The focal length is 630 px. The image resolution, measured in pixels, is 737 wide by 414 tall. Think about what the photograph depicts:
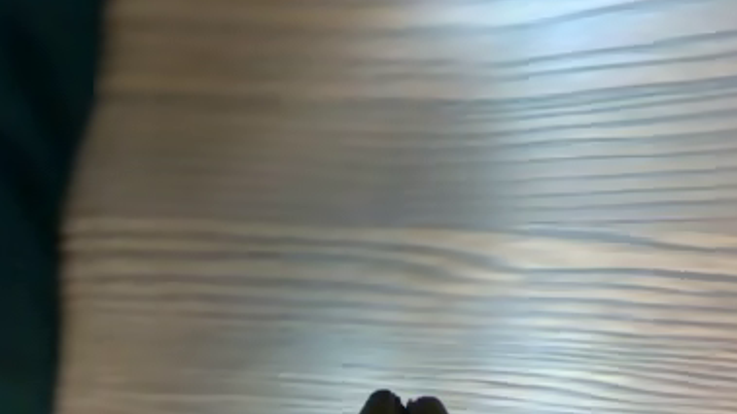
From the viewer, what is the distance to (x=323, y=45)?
0.590ft

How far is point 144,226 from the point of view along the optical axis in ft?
0.663

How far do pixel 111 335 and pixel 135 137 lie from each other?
0.070 metres

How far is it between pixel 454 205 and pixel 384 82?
0.141 feet

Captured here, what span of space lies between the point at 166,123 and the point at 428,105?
7.8cm

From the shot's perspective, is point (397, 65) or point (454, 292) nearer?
point (397, 65)

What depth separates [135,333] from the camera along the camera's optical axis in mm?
216

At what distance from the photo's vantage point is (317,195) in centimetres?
19.5

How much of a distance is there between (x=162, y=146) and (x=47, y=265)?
0.185 ft

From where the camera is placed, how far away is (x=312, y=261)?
0.203 metres

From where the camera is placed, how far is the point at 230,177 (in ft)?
0.639

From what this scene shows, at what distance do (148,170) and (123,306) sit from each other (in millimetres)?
49

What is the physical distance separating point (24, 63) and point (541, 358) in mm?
181

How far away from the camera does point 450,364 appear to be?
0.212 metres

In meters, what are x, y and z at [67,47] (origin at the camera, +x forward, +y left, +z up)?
(0.180, 0.084, 0.045)

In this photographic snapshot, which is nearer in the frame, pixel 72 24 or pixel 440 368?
pixel 72 24

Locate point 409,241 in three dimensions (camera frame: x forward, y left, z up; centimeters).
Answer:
(19.8, -1.3, -1.1)

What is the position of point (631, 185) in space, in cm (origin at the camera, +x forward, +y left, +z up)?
(18.7, -8.0, 0.7)

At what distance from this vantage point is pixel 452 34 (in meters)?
0.176

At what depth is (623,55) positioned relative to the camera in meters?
0.175

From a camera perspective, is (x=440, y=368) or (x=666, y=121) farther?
(x=440, y=368)
